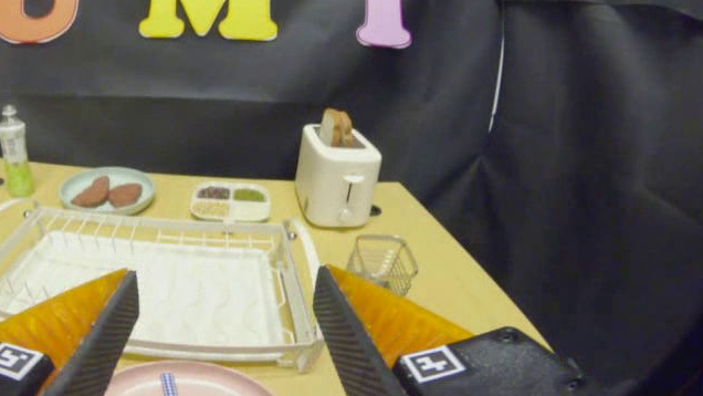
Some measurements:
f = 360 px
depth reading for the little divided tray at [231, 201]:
67.7 centimeters
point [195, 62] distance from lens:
72.4 centimeters
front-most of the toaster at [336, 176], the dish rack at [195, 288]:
the dish rack
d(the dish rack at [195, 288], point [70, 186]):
40.5 centimeters
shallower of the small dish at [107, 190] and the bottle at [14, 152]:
the bottle
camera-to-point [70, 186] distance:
55.7 centimeters
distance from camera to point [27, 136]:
61.5 centimeters
